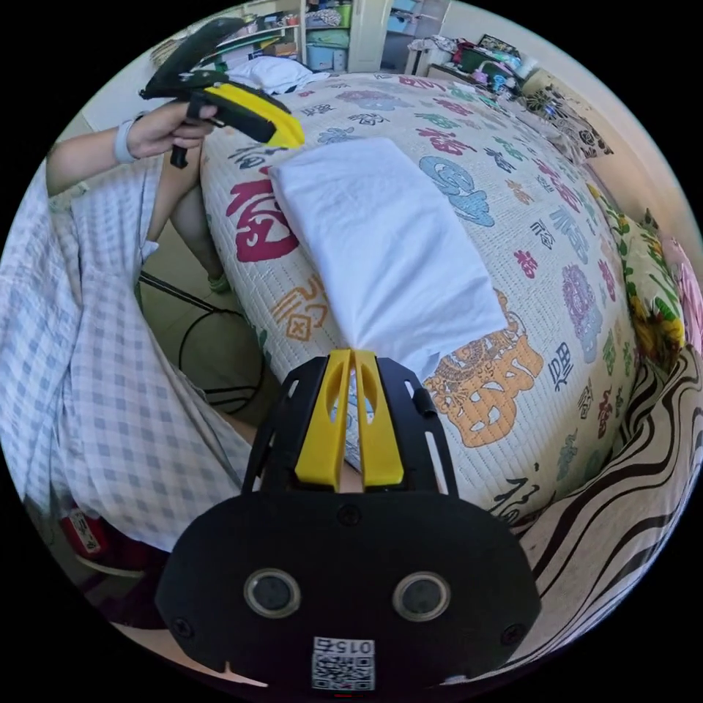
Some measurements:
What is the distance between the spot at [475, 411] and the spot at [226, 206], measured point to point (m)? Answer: 0.480 m.
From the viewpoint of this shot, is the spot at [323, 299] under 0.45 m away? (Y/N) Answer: Y.
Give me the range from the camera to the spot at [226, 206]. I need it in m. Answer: 0.240 m.
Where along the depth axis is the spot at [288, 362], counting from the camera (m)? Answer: 0.228 m.
